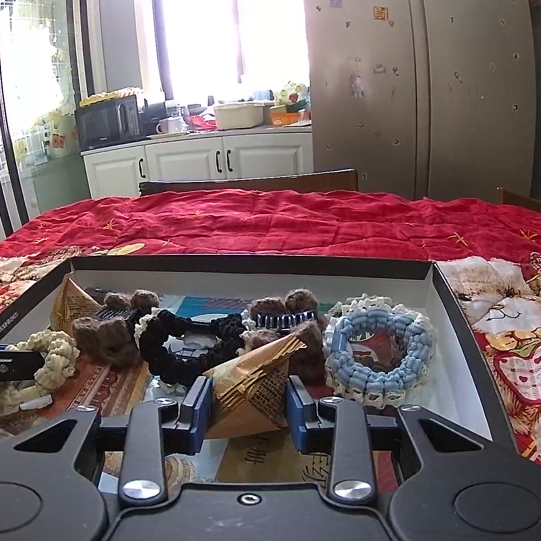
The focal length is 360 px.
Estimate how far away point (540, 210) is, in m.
0.51
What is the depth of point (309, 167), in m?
1.61
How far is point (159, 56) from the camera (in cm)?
189.0
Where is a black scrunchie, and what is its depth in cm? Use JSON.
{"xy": [172, 369], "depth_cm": 19.8}
